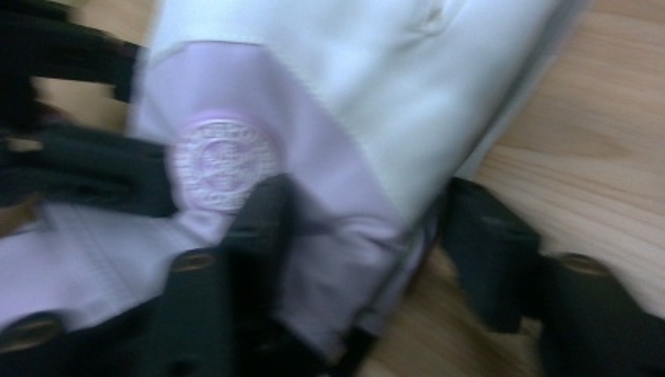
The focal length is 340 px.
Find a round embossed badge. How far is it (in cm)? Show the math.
Position in the image: (225, 153)
Endpoints: (173, 165), (278, 165)
Apparent size = 278 - 173 = 105 px
Actual size ≈ 2.6 cm
Distance from the camera = focal length · actual size / apparent size = 340 · 2.6 / 105 = 8.4 cm
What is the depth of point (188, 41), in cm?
8.5
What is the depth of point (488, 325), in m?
0.07
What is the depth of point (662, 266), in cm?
9.5
